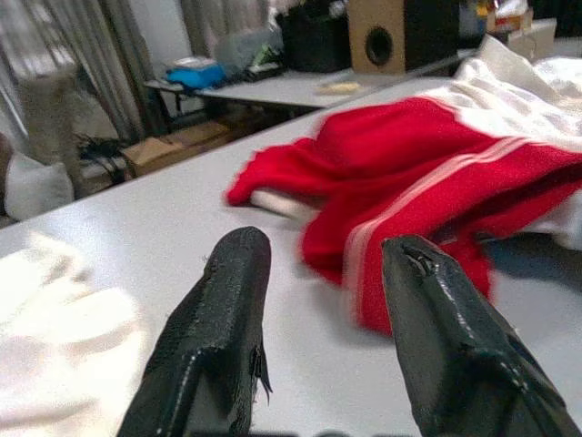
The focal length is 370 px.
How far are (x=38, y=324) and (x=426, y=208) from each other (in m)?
0.332

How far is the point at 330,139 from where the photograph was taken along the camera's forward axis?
0.999ft

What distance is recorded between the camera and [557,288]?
0.939 ft

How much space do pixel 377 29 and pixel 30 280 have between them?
1.062 m

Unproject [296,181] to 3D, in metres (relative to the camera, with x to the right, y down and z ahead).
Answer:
(0.000, -0.047, 0.458)

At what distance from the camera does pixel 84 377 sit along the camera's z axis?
0.920 feet

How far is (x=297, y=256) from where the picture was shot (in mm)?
393

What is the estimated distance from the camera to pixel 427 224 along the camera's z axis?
233mm

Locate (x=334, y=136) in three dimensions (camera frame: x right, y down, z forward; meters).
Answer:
(0.031, -0.068, 0.302)

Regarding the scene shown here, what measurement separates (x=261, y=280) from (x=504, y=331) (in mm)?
48

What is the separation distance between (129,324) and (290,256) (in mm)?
166

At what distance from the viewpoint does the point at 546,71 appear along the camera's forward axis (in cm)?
50.1

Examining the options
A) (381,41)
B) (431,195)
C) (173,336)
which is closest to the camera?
(173,336)

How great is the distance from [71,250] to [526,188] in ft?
1.669

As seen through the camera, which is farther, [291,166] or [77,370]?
[291,166]

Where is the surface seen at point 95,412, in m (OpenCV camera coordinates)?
(-0.136, 0.130, 0.250)

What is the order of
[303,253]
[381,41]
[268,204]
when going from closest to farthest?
[303,253], [268,204], [381,41]

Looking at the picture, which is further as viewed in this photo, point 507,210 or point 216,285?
point 507,210

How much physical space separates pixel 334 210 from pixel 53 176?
115.4 cm

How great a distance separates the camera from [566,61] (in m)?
0.500

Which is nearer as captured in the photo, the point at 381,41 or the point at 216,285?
the point at 216,285

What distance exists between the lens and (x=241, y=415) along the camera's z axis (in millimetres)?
72

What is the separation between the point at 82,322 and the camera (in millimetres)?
333
